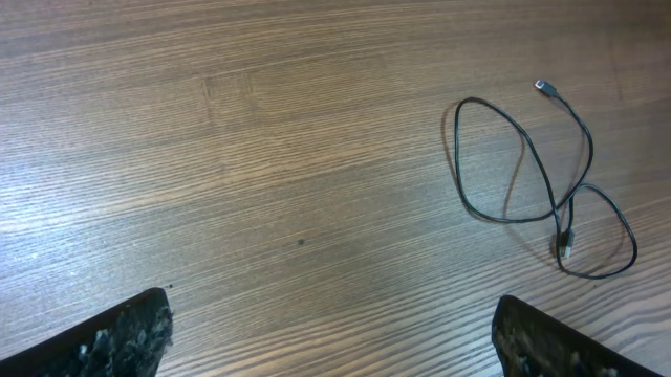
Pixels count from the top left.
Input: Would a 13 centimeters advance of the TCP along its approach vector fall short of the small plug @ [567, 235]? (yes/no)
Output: Yes
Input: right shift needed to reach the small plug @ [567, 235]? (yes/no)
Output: Yes
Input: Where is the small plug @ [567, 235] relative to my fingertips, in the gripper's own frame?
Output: 25.3 centimeters right; 13.4 centimeters down; 23.8 centimeters forward
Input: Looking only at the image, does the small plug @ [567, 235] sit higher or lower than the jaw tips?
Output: Higher
